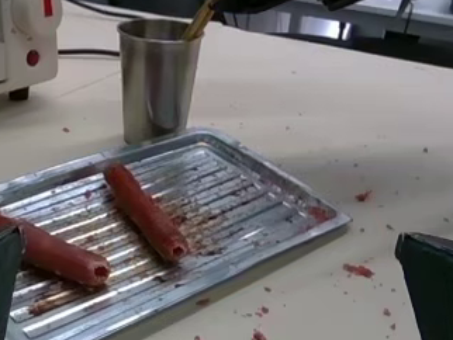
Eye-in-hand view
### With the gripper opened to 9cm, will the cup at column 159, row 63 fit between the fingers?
yep

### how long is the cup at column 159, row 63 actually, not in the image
around 8.3cm

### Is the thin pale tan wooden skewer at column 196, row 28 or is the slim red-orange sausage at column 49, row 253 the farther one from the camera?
the thin pale tan wooden skewer

